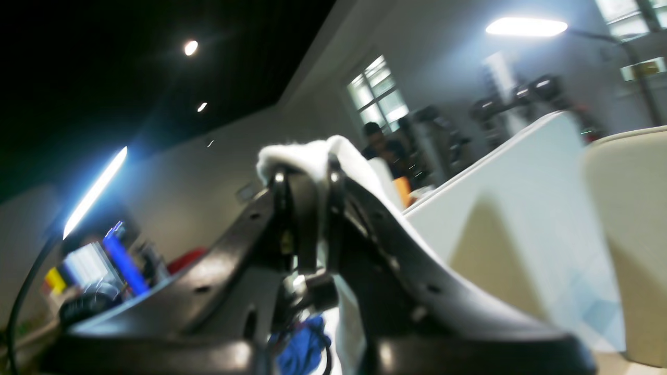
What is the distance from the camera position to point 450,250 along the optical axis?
1.689 feet

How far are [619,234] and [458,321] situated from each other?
564 millimetres

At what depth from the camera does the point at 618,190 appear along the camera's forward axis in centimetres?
41.3

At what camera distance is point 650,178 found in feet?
1.238

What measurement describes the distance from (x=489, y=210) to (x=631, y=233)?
19.4 cm

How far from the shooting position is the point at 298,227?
0.098 metres

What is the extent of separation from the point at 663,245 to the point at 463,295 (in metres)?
0.550

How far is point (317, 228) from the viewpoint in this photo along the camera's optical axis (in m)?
0.100

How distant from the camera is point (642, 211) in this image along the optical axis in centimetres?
39.5

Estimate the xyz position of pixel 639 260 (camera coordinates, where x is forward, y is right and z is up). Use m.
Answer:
(0.419, 0.459, -0.108)

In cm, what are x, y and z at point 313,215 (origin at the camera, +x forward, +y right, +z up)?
(9.9, -0.7, -0.9)

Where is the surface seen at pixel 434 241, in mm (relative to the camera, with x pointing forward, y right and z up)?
(508, 181, -96)

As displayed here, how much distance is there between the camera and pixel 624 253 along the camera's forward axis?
43.3 cm

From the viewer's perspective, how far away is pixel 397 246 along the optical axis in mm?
71

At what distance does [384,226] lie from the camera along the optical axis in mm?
77
